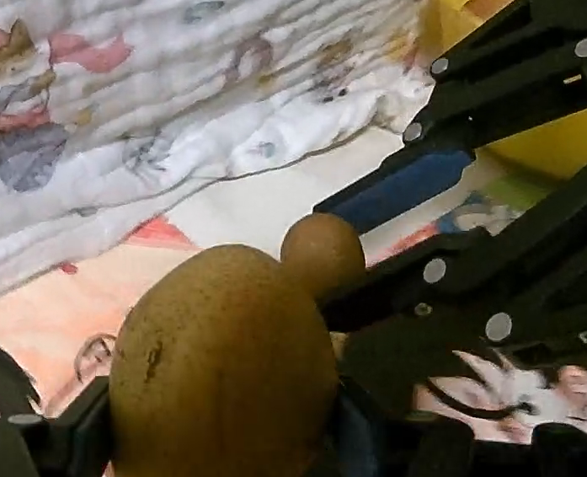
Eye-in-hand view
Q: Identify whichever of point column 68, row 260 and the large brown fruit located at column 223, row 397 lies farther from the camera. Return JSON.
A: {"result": "point column 68, row 260"}
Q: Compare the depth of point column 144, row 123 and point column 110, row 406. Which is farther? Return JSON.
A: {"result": "point column 144, row 123"}
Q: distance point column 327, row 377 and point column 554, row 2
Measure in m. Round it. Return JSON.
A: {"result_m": 0.14}
